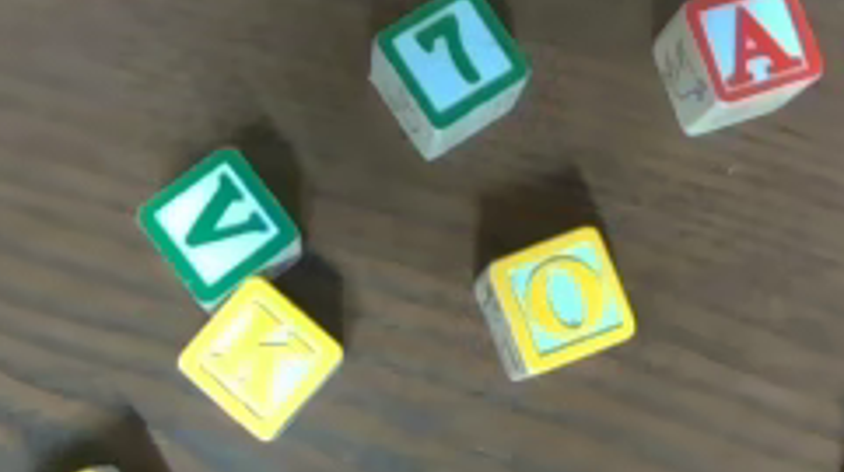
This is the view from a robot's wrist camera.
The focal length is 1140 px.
- the red-framed cube at (737, 47) range from camera (inches): 11
- distance from the yellow cube at (260, 354) to the red-framed cube at (737, 47) (inches): 6
